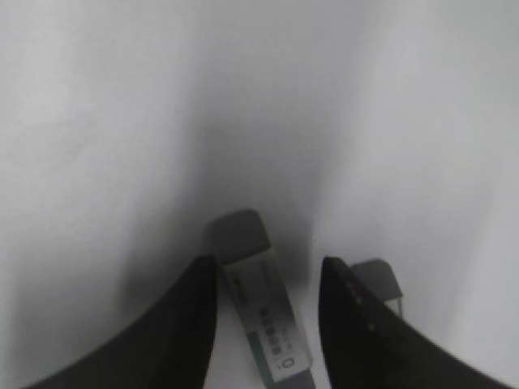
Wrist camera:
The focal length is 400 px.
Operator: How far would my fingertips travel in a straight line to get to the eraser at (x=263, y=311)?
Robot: 0.008 meters
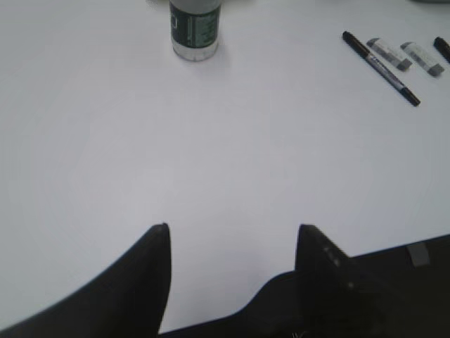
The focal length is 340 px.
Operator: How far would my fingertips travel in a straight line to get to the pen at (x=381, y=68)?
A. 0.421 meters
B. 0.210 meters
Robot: A
